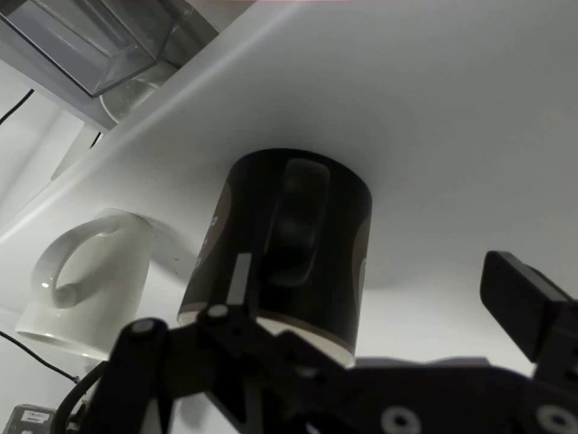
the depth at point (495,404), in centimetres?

7.7 centimetres

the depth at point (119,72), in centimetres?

37.2 centimetres

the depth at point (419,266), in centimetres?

29.1 centimetres

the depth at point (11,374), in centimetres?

87.7 centimetres

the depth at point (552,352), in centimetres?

9.1 centimetres

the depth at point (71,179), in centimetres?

30.6 centimetres

